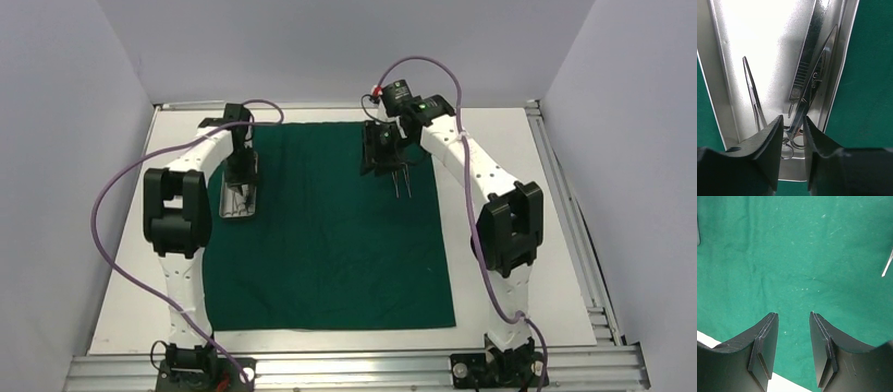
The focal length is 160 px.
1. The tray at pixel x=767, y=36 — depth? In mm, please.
116
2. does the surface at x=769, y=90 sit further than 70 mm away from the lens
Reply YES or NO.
YES
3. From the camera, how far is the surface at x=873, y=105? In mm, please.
147
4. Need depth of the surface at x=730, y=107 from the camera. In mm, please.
157
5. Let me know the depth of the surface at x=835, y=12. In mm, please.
104
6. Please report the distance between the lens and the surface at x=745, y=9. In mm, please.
107
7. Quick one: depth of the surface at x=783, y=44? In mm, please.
119
